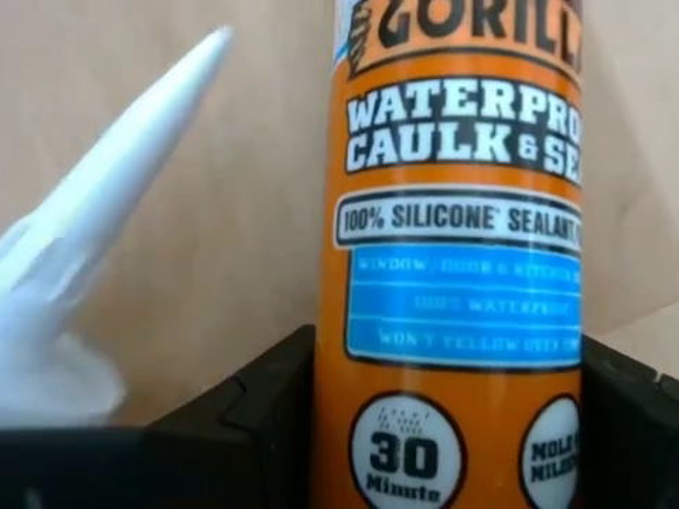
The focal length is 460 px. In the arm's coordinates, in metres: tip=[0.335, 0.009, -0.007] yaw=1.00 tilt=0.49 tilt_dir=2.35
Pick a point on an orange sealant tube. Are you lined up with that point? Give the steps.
Orange sealant tube: at (446, 430)
Spot straight below the gripper: (427, 336)
Error right in the image ~ -0.006 m, ignoring height (the point only appears right of the landing spot because of the viewpoint)
Error up in the image ~ -0.011 m
Image right, in the arm's axes = (cos(yaw), sin(yaw)) = (cos(1.00), sin(1.00)) = (0.540, 0.841)
Image up, in the arm's axes = (-sin(yaw), cos(yaw)) = (-0.841, 0.540)
Move = error right * image right + error up * image up = -0.006 * (0.540, 0.841) + (-0.011) * (-0.841, 0.540) = (0.006, -0.011) m
Goal = tip + move = (0.335, 0.009) + (0.006, -0.011) = (0.341, -0.002) m
Distance to move = sqrt(0.006**2 + (-0.011)**2) = 0.013 m
Lined up (within 0.02 m)? 0.013 < 0.02, so yes
